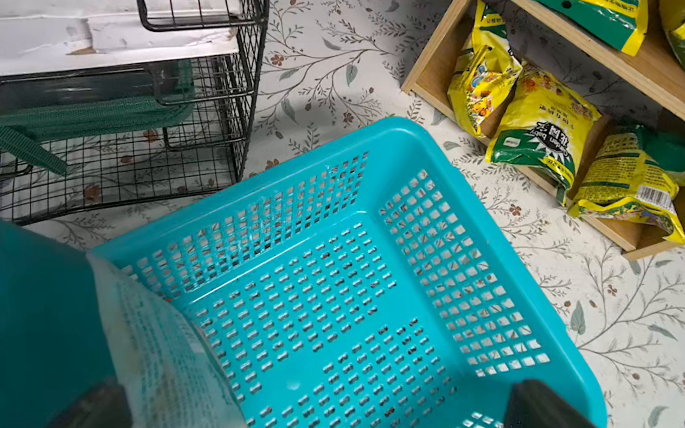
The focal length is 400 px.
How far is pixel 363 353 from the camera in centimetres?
37.6

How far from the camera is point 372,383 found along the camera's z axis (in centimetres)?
37.0

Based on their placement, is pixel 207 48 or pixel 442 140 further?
pixel 442 140

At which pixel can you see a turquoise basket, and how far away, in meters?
(422, 162), 0.345 meters

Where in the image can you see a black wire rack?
(47,0)

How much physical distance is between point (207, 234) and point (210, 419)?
143 millimetres

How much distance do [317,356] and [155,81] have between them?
250 millimetres

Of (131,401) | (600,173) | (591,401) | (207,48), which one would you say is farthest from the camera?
(600,173)

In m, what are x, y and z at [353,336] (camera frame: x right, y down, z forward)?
(0.008, 0.101, 0.379)

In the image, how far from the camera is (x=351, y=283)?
39.5 cm

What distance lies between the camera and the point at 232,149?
40.5cm

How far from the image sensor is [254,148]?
0.419 m

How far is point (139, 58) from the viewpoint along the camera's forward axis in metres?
0.249

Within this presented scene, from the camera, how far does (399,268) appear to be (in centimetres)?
41.3

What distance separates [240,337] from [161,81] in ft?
0.684

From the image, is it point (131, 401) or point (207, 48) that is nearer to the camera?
point (131, 401)

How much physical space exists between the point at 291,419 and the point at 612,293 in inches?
14.40

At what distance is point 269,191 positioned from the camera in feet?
0.990

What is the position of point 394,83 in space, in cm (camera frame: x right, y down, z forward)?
(6.4, -15.4, 49.5)
